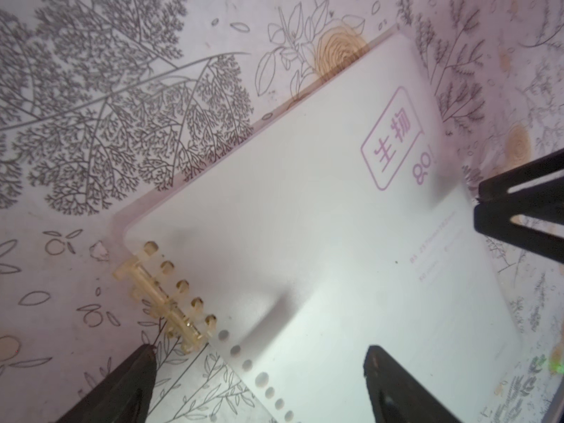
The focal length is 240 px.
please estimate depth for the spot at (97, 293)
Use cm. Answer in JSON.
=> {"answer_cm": 8.1}
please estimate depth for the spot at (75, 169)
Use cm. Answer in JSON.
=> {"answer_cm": 7.8}
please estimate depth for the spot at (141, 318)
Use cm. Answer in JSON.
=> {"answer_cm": 8.7}
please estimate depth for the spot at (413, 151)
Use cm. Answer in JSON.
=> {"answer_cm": 15.0}
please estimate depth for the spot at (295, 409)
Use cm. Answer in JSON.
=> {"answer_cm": 11.9}
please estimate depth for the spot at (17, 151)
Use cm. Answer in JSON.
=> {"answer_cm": 7.1}
